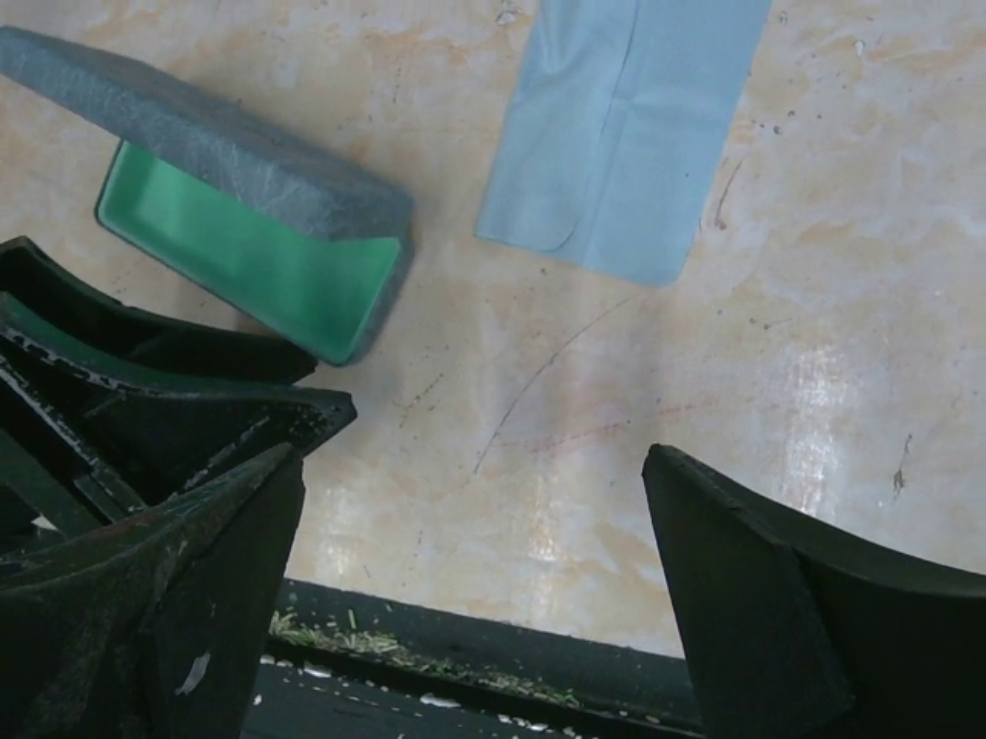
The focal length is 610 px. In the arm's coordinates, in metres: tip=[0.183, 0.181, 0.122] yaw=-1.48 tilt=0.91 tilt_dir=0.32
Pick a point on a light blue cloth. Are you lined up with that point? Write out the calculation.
Light blue cloth: at (627, 91)
Spot straight below the gripper: (555, 423)
Error right in the image ~ 0.029 m
Error up in the image ~ 0.136 m
Image right, in the arm's axes = (cos(yaw), sin(yaw)) = (cos(-1.48), sin(-1.48)) = (0.091, -0.996)
Image up, in the arm's axes = (-sin(yaw), cos(yaw)) = (0.996, 0.091)
Move = error right * image right + error up * image up = 0.029 * (0.091, -0.996) + 0.136 * (0.996, 0.091) = (0.138, -0.017) m
Target = tip + move = (0.183, 0.181) + (0.138, -0.017) = (0.321, 0.164) m
Distance to move = sqrt(0.138**2 + (-0.017)**2) = 0.139 m
Lined up (within 0.02 m)? 0.139 >= 0.02, so no
